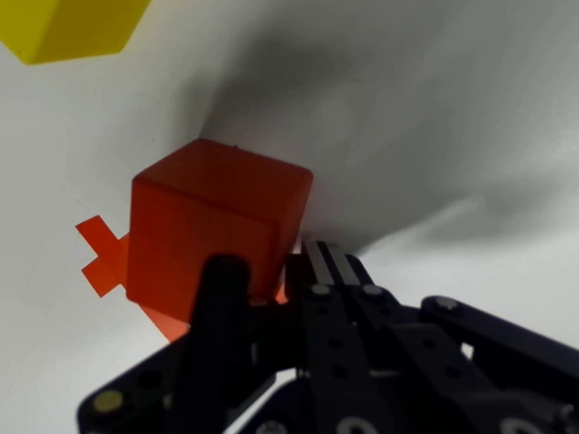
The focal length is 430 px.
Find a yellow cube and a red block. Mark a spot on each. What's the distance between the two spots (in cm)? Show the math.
Yellow cube: pixel (52, 24), depth ~ 12.5 cm
Red block: pixel (218, 195), depth ~ 13.1 cm
Gap across the image ~ 6.8 cm
Depth gap = 13.1 - 12.5 = 0.6 cm
Total distance = sqrt(gap across the image**2 + depth gap**2) = sqrt(6.8**2 + 0.6**2) = 6.8 cm
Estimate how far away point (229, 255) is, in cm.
13.0
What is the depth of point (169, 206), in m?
0.132
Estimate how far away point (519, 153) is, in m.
0.137
